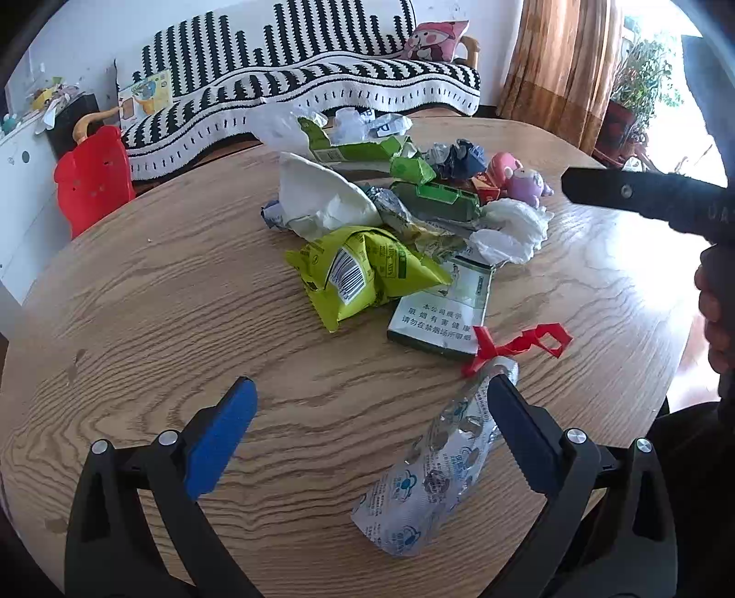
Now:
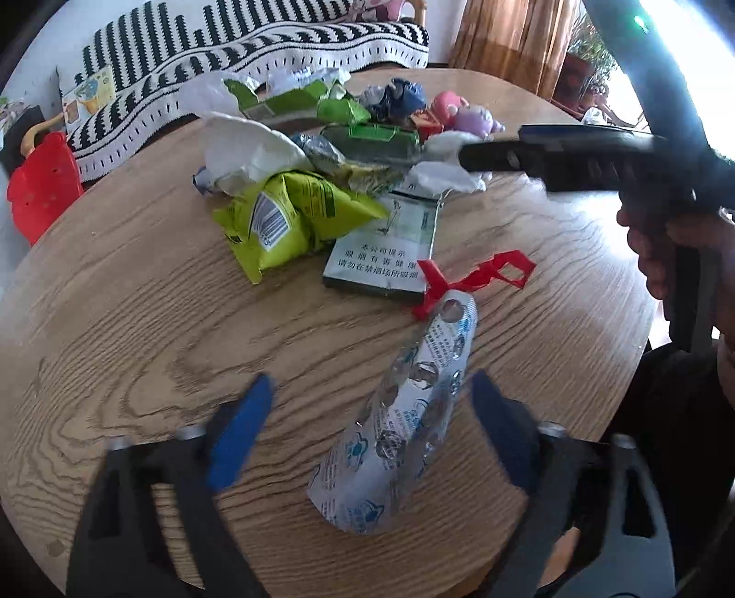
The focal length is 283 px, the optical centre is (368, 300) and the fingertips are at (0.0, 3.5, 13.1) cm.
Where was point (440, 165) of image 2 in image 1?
[498, 234]
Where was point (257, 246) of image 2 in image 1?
[334, 297]
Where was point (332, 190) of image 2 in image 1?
[406, 253]
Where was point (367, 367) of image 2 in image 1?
[418, 413]
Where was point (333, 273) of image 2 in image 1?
[397, 328]
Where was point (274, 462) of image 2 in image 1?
[323, 488]
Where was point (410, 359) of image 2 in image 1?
[460, 413]
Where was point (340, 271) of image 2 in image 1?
[403, 327]
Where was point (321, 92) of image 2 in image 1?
[394, 149]
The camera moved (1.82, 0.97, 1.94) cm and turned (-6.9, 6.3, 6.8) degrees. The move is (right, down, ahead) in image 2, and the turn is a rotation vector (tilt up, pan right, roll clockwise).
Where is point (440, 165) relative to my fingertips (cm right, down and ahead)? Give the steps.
Match in image 1: (498, 234)
Lens distortion: too large to triangulate
Depth by eye ≈ 17.3 cm
Right of the camera ≈ 4.9 cm
Down from the camera ≈ -9.2 cm
Offset = (right, down, depth) − fingertips = (4.9, -9.2, 17.3) − (0.0, 3.5, 13.1) = (4.9, -12.7, 4.2) cm
Between the fingers? no
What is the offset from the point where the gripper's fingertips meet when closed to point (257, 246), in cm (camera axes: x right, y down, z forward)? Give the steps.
Match in image 1: (334, 297)
Lens distortion: too large to triangulate
Depth by eye ≈ 12.5 cm
Right of the camera ≈ -5.3 cm
Down from the camera ≈ -2.5 cm
Offset = (right, down, depth) − fingertips = (-5.3, -2.5, 12.5) − (0.0, 3.5, 13.1) = (-5.3, -6.0, -0.6) cm
Between the fingers? no
